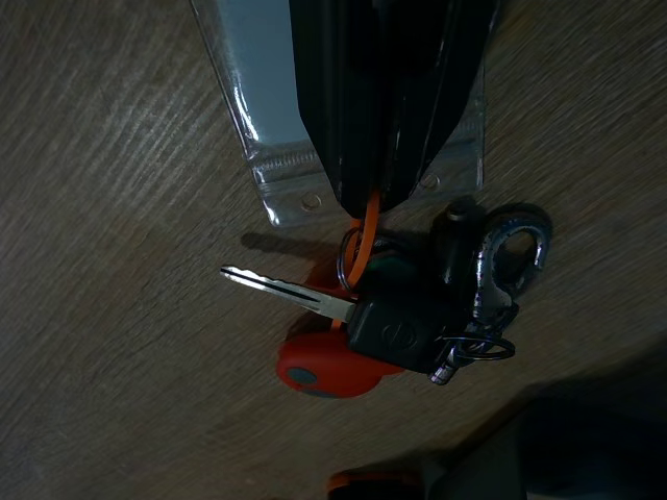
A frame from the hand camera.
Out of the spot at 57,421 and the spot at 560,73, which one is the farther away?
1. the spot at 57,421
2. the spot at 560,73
1. the spot at 57,421
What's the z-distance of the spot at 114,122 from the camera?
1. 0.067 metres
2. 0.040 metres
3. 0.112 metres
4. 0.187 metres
3. 0.112 metres
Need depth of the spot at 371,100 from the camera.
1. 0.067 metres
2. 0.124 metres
1. 0.067 metres
